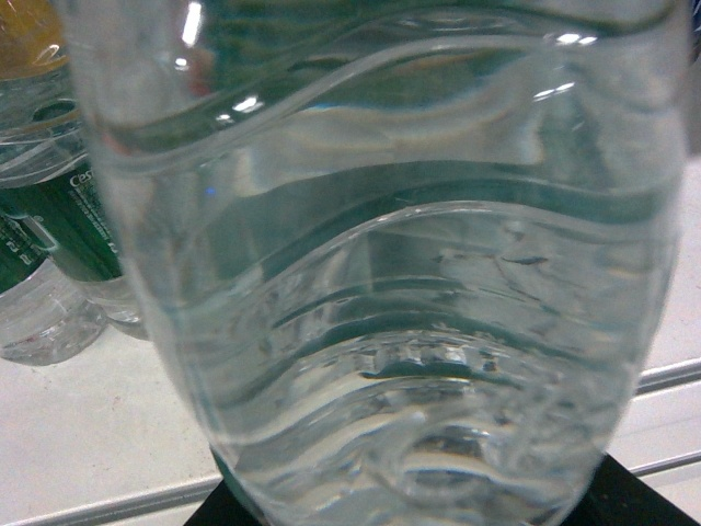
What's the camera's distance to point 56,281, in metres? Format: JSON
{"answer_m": 0.21}
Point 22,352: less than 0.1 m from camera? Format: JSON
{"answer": false}
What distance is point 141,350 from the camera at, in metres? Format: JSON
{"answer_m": 0.25}
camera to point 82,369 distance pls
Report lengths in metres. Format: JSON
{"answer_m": 0.24}
